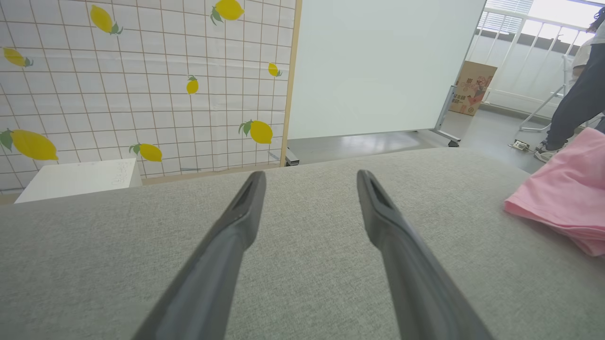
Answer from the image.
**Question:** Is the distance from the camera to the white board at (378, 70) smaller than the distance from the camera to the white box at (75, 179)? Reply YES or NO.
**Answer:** NO.

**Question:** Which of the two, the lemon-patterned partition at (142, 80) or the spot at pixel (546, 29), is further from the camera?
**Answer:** The spot at pixel (546, 29).

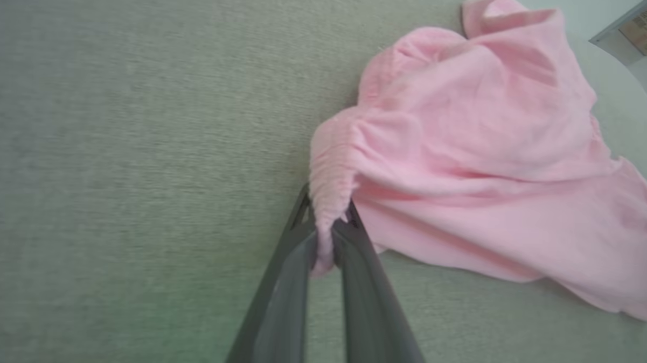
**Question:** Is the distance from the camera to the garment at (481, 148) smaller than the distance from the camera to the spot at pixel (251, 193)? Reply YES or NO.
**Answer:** NO.

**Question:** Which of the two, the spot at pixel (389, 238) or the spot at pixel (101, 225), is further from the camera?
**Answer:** The spot at pixel (389, 238).

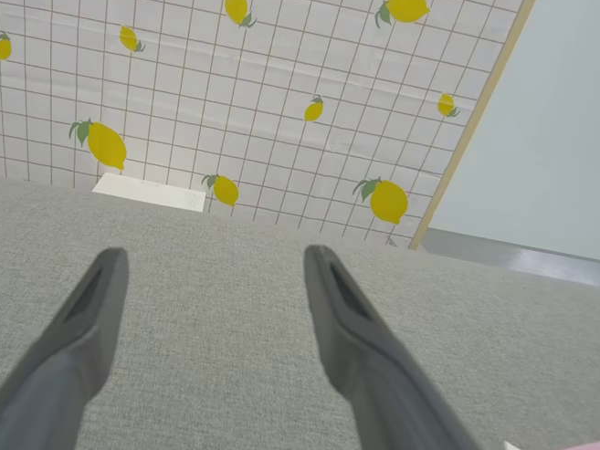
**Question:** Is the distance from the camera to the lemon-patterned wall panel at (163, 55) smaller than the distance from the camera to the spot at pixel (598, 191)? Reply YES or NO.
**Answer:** YES.

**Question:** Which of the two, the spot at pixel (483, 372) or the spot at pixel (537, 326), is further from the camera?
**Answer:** The spot at pixel (537, 326).

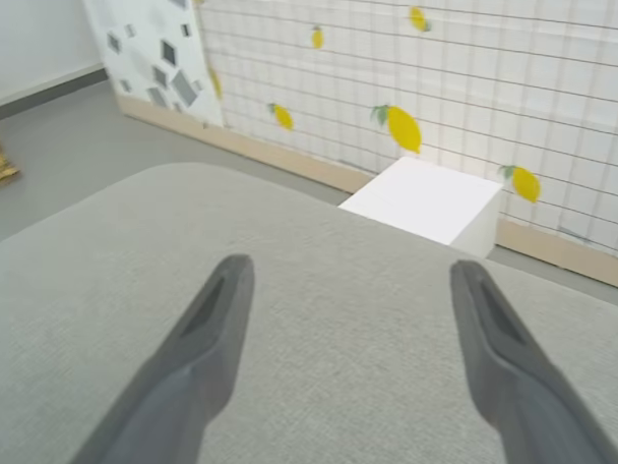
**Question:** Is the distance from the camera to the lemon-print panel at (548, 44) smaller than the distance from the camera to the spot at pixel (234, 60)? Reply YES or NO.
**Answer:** YES.

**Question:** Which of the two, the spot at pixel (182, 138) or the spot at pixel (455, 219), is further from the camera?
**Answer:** The spot at pixel (182, 138).

